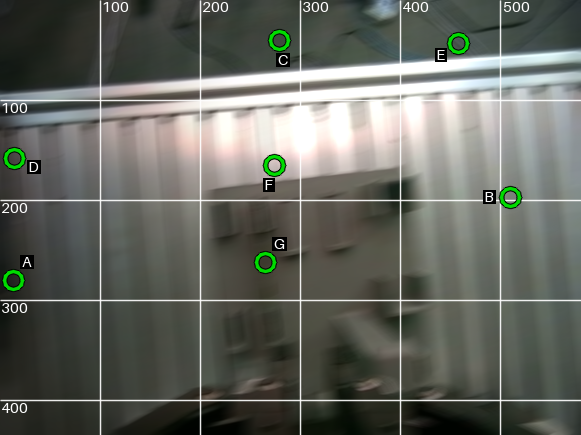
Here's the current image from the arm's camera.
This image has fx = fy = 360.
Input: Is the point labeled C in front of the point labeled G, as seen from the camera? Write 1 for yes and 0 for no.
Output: 0
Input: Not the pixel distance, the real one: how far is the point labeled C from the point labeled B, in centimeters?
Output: 108.4 cm
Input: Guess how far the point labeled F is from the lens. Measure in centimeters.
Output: 37.3 cm
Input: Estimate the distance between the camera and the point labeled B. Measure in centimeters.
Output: 38.2 cm
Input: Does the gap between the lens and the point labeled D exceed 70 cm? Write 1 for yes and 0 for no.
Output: 0
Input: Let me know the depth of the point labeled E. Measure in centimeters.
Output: 127.2 cm
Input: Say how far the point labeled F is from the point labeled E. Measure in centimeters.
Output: 123.8 cm
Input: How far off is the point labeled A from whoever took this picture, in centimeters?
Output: 36.0 cm
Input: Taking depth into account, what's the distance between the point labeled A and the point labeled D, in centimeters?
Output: 12.6 cm
